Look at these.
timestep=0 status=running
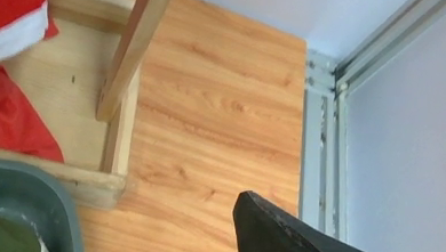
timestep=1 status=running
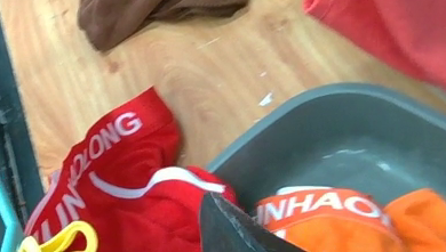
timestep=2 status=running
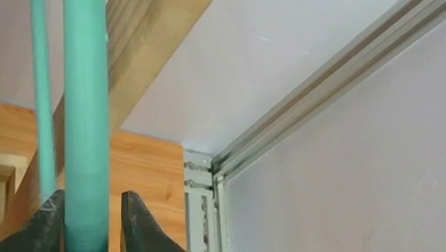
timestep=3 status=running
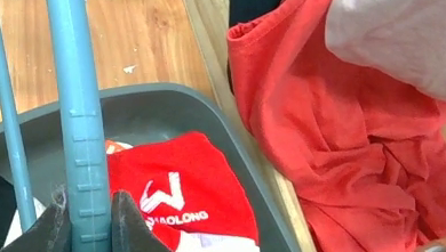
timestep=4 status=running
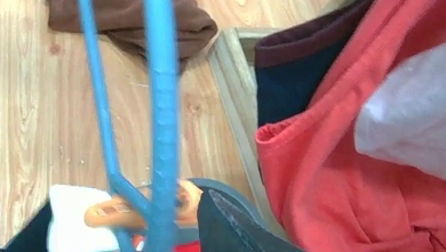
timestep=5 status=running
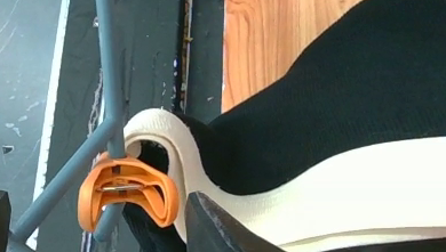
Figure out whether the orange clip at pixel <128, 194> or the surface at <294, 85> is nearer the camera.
the orange clip at pixel <128, 194>
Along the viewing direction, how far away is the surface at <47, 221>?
0.371 m
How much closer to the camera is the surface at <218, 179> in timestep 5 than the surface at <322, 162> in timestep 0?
0.396 m
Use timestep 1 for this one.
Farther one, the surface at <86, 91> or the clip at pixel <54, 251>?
the surface at <86, 91>
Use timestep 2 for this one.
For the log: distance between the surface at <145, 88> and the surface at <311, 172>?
0.446 m
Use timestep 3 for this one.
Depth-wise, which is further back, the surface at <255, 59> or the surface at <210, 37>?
the surface at <210, 37>
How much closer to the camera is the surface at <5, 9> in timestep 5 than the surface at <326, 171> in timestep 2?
0.111 m
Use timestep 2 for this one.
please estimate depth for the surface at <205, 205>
0.736 m
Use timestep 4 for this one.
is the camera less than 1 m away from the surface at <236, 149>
yes
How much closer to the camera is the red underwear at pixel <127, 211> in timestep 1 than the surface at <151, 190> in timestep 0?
0.161 m
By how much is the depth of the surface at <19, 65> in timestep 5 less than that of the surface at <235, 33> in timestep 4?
0.144 m
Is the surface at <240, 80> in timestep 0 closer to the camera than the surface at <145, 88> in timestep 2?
no
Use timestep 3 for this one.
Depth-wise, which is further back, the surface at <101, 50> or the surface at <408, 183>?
the surface at <408, 183>
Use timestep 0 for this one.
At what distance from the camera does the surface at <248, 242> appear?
0.139 m
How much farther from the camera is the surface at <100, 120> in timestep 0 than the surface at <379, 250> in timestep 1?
0.218 m
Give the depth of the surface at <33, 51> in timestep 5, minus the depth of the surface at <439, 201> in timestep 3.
-0.141 m
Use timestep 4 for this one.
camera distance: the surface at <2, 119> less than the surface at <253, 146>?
yes
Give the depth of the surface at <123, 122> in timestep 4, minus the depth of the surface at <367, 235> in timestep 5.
0.325 m
